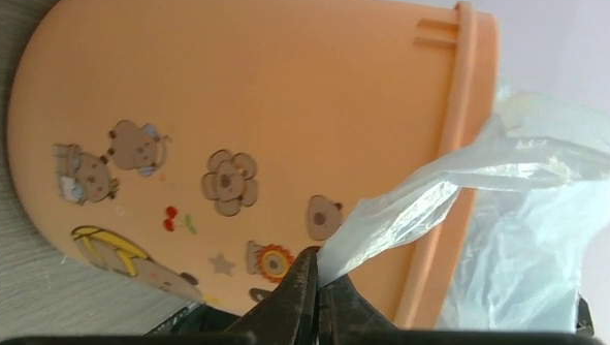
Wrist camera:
### By how much does the camera's distance to the point at (203, 315) exceed its distance to the point at (276, 87)? Round it. Answer in a sentence.
The gap is 0.40 m.

### Please tell me the depth of the point at (345, 1) as seen from the camera. Round it. Answer in a sentence.
It's about 0.24 m away.

### Relative to the camera, is the point at (169, 149) nearer than the point at (461, 143)?
no

### Can you measure the point at (169, 149) to the point at (276, 87)? Round it. Tell me briefly.
Looks like 0.06 m.

### How far is the point at (351, 66) from where the picture was taken? Round it. Answer in a sentence.
The depth is 0.21 m.

### depth from camera for the point at (596, 54)
Round it. Answer in a sentence.
I'd say 0.82 m.

### Give an estimate of the distance between the point at (351, 66) and the point at (345, 1). Round it. Answer in a sentence.
It comes to 0.06 m.

